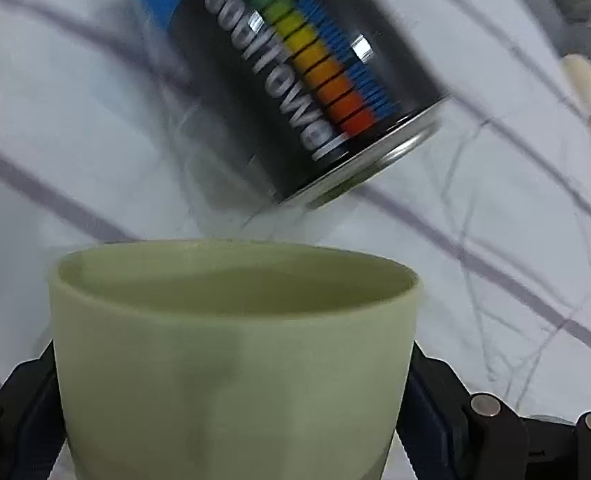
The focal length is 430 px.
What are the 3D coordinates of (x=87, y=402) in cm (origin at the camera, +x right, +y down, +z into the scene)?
(-3.6, 3.0, 6.7)

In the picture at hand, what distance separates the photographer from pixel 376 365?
7.2 cm

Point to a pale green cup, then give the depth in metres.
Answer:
(232, 409), 0.061 metres

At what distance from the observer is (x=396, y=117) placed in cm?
10.2

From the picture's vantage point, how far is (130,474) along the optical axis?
0.066 m

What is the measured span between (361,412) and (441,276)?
0.109m

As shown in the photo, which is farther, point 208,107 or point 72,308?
point 208,107

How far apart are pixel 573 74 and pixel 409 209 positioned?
1.844 feet

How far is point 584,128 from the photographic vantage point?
22.1 cm

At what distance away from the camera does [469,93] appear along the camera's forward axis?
0.616 feet

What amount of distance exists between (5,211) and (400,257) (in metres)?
0.144

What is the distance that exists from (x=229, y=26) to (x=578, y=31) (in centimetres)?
68.2

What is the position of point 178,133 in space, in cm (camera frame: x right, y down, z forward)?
(-4.0, -3.7, 14.2)

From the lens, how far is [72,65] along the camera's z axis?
131 millimetres

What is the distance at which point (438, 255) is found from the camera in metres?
0.169

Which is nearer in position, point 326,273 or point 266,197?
point 326,273

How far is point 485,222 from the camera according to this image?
180 mm

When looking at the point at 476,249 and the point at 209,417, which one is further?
the point at 476,249
